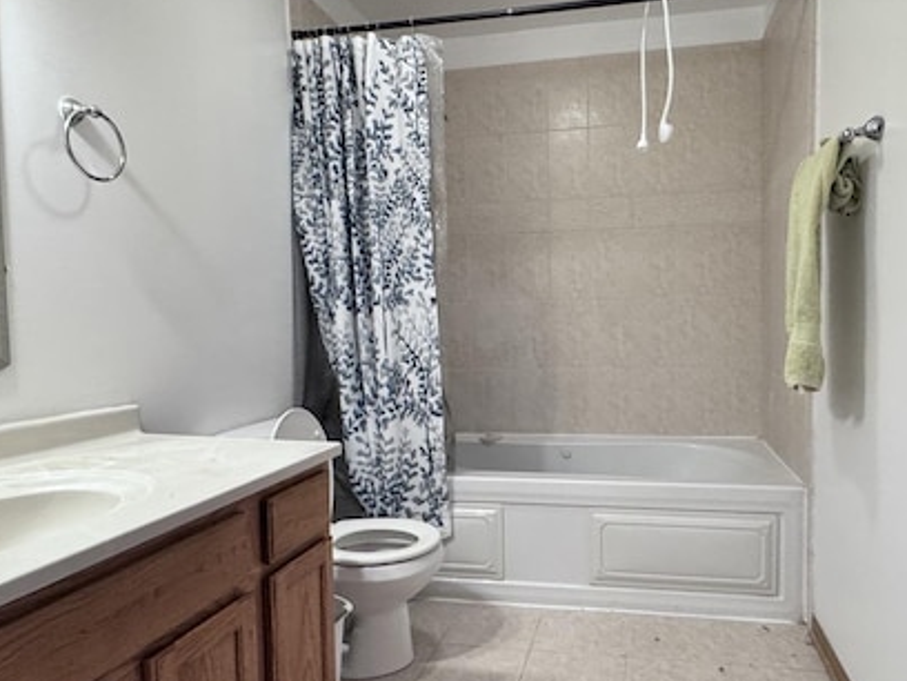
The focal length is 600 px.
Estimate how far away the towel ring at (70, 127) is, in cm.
135.0
